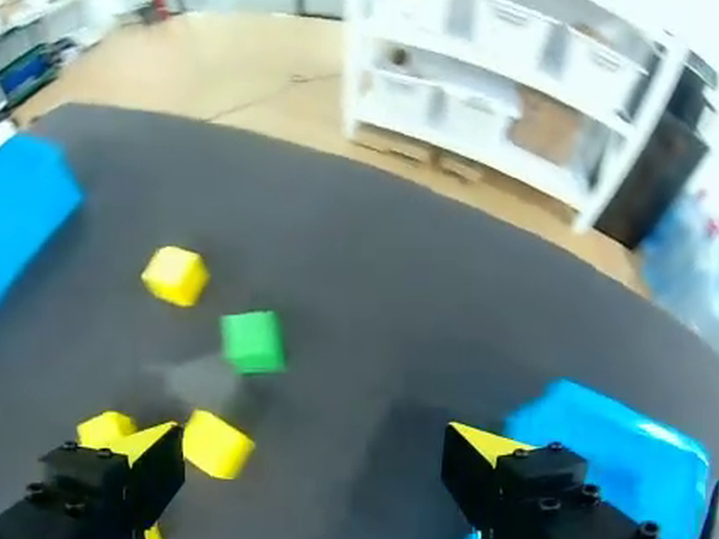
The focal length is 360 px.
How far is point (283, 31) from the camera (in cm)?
221.0
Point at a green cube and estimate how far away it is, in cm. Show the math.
Position in the image: (252, 332)
Edges: (223, 347), (279, 340)
Apparent size = sqrt((279 - 223)**2 + (347 - 340)**2) = 56 px
Actual size ~ 3.5 cm
Depth = focal length * actual size / apparent size = 360 * 3.5 / 56 = 22.5 cm
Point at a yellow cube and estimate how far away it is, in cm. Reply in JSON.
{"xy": [175, 276], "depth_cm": 24.4}
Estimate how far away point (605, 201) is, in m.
1.101
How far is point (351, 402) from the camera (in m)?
0.228
